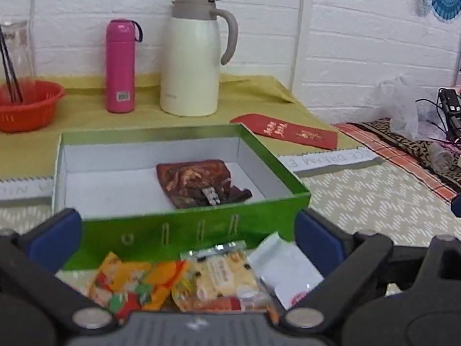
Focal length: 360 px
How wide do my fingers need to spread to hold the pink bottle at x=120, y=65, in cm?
6.4 centimetres
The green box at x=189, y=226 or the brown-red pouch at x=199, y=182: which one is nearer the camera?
The green box
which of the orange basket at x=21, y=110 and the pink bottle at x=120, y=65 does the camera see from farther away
The pink bottle
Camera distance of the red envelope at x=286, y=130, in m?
0.732 metres
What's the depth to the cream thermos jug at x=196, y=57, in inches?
29.3 inches
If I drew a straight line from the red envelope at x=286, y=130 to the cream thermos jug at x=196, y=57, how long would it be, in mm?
240 millimetres
